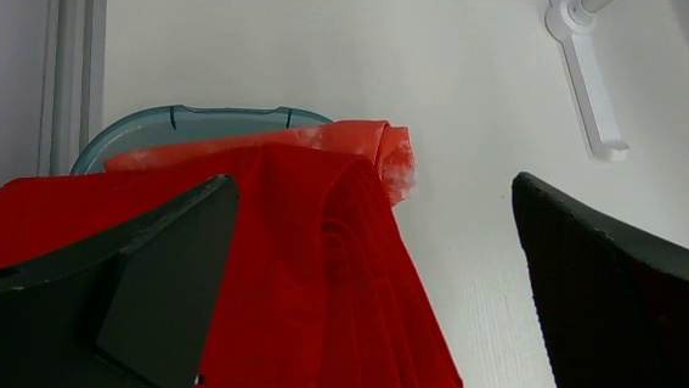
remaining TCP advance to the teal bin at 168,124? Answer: approx. 18 centimeters
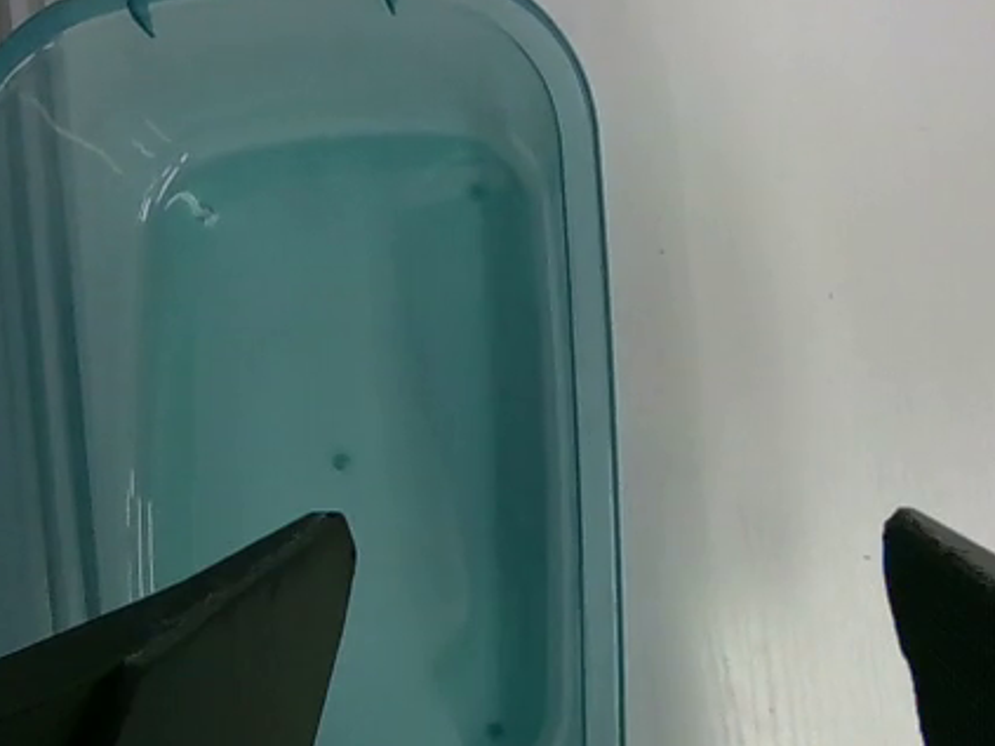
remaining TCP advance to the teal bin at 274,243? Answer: approx. 24 centimeters
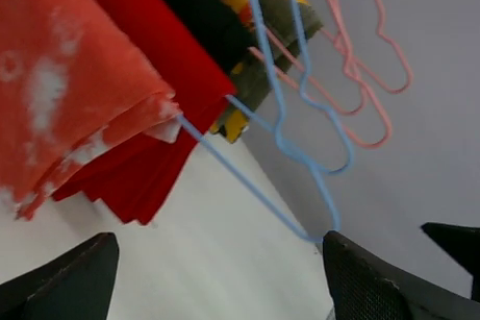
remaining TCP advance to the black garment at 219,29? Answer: approx. 27 centimeters
